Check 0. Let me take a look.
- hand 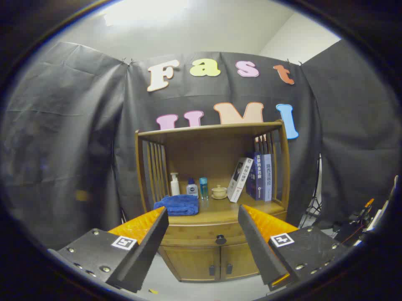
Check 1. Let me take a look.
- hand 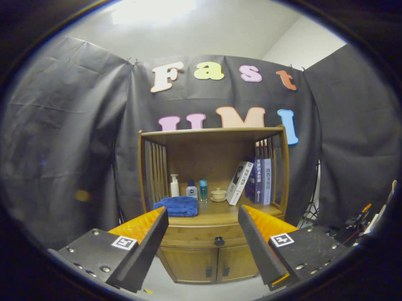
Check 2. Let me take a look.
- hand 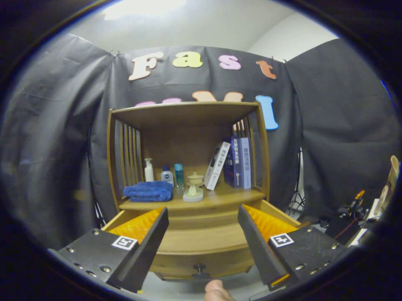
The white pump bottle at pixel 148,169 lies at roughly 25.7 inches from the camera.
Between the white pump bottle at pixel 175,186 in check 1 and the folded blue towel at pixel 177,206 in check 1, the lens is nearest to the folded blue towel.
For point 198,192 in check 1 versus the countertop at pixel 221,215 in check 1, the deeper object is point 198,192 in check 1.
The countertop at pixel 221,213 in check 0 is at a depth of 19.4 inches.
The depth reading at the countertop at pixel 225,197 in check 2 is 18.6 inches.
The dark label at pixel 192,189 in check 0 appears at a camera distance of 27.9 inches.
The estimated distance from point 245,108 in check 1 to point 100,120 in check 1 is 37.8 inches.
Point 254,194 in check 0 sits 23.6 inches from the camera.
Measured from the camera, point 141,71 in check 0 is 36.7 inches away.
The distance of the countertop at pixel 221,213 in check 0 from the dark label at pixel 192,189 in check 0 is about 10.1 inches.
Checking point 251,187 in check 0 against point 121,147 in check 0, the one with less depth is point 251,187 in check 0.
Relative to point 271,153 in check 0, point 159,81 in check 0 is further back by 13.9 inches.
